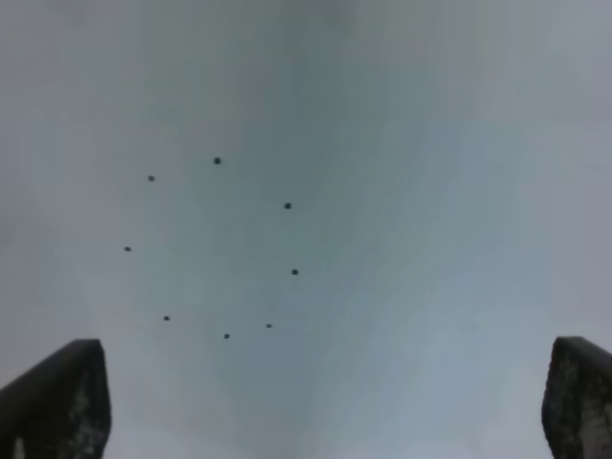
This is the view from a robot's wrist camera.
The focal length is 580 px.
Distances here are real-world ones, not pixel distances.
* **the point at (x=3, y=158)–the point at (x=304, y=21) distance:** 11.7 cm.
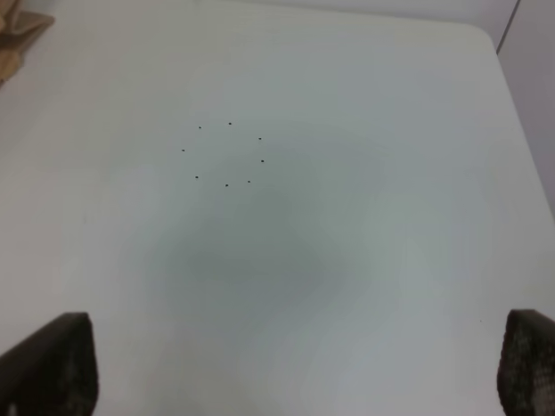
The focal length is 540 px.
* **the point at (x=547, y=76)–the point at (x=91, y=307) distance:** 54.3 cm.
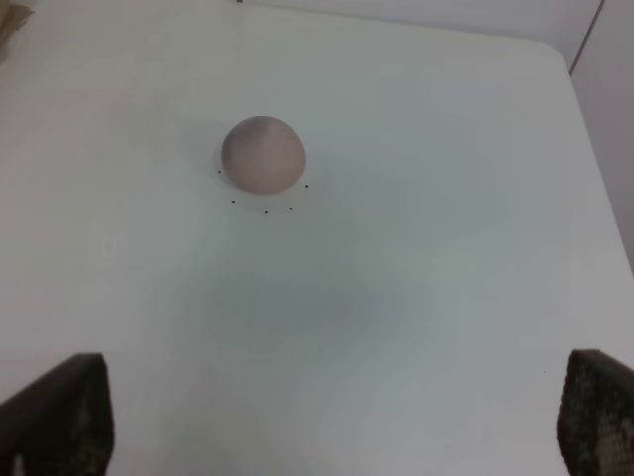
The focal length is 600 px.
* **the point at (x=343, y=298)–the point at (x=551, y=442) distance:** 14.6 cm.
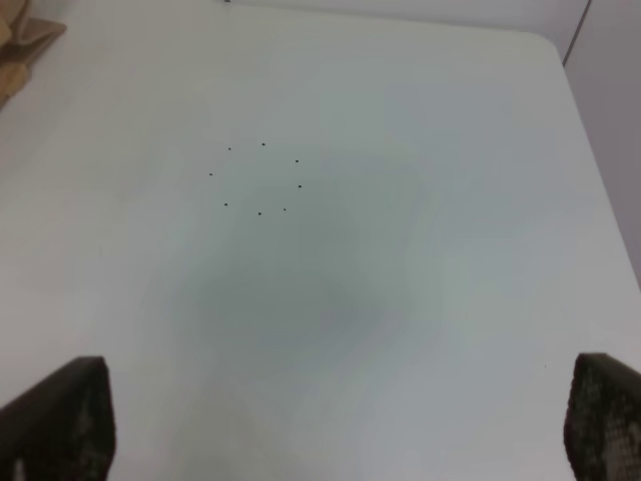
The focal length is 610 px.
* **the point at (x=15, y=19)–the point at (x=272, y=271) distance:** 31.2 cm.
